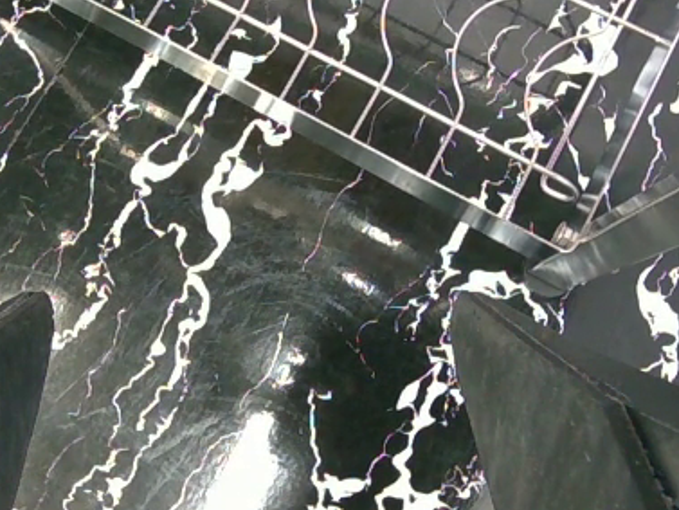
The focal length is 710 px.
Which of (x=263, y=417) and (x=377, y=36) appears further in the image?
(x=377, y=36)

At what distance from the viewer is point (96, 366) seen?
1.144 feet

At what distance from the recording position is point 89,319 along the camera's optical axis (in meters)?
0.352

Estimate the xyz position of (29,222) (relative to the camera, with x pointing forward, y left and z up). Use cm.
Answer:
(35.9, 16.5, 1.7)

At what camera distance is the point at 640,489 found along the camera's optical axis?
82 mm

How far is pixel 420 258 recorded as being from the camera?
1.191ft

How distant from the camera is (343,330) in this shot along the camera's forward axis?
356 millimetres

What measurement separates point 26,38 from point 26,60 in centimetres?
1.3

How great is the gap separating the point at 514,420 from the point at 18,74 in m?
0.350

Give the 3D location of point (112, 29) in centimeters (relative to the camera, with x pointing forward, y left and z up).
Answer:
(37.3, 12.5, 12.5)

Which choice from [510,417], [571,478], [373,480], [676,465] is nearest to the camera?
[676,465]

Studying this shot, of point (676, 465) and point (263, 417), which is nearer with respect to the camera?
point (676, 465)

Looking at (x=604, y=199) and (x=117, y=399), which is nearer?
(x=117, y=399)

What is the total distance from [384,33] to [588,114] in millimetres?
114

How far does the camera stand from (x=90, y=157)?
0.366 meters

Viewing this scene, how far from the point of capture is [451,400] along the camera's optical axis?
13.88 inches

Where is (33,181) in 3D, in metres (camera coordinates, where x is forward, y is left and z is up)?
(0.362, 0.165, 0.040)

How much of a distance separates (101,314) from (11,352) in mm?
241

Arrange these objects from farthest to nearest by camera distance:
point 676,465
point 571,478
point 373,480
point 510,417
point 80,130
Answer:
point 80,130 → point 373,480 → point 510,417 → point 571,478 → point 676,465

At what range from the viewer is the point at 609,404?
0.090m

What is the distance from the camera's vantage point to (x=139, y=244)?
0.359 meters

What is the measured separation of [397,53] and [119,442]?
0.248 m

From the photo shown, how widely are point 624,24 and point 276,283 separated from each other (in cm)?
22.9
